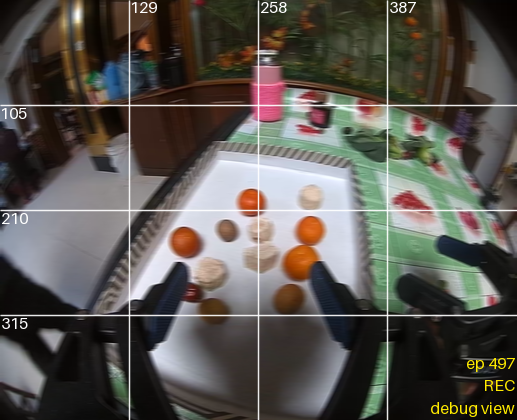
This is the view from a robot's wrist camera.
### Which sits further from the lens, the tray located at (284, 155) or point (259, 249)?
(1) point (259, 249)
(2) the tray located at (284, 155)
2

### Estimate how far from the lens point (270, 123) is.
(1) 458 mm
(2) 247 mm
1

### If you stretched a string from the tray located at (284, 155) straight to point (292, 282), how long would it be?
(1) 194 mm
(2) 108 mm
1

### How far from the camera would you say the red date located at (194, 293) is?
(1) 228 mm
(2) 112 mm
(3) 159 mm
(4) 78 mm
3

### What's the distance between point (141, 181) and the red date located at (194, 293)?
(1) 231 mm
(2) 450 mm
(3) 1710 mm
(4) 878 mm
3

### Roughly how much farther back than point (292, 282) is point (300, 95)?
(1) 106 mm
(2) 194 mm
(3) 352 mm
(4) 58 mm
3

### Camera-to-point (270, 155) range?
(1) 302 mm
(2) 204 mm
1

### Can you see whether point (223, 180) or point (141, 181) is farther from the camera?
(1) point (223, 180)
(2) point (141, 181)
2

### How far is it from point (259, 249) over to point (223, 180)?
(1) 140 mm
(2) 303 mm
1

